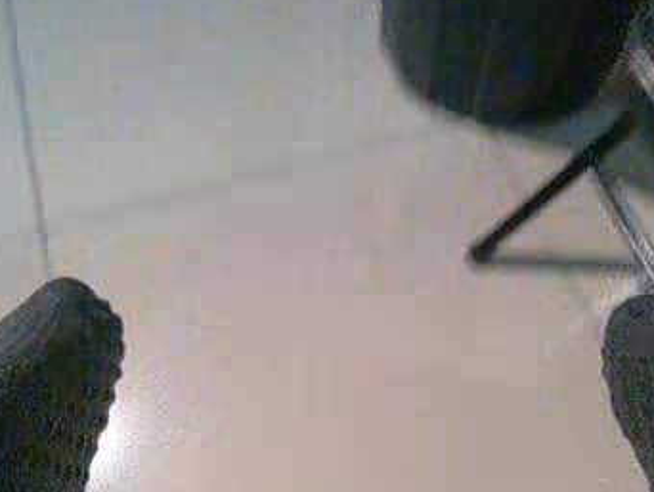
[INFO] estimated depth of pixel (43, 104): 917 mm
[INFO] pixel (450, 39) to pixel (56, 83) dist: 468 mm
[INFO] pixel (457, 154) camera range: 899 mm
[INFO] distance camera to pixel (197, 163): 890 mm
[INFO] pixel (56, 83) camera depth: 931 mm
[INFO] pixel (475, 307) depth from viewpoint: 828 mm
